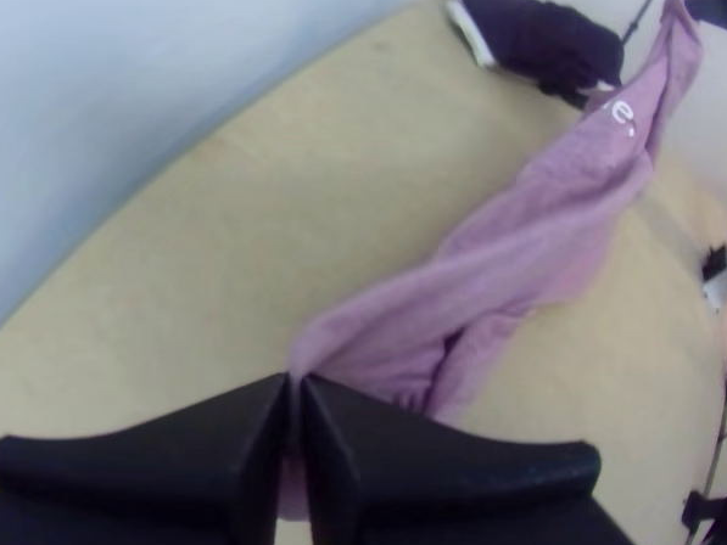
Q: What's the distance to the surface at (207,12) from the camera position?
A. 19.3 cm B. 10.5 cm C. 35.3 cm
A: C. 35.3 cm
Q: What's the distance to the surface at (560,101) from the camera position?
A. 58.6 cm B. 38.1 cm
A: A. 58.6 cm
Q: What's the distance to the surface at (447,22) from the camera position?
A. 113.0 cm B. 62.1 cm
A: B. 62.1 cm
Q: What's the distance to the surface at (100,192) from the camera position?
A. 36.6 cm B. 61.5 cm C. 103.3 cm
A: A. 36.6 cm
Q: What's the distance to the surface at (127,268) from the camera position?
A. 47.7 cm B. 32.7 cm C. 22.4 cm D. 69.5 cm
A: B. 32.7 cm
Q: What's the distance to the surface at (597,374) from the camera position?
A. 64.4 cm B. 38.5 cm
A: B. 38.5 cm
